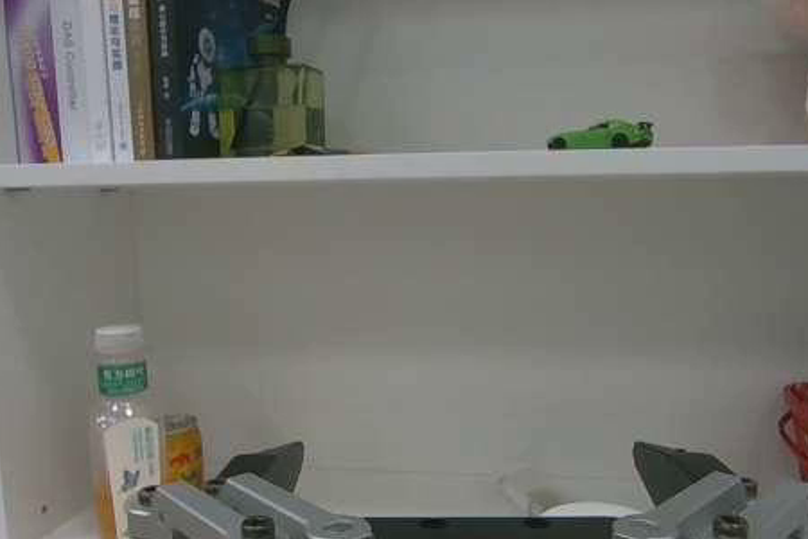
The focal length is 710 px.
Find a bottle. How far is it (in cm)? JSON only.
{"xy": [126, 432], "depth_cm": 60.6}
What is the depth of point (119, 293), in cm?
79.2
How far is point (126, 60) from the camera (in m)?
0.60
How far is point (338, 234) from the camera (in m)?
0.79
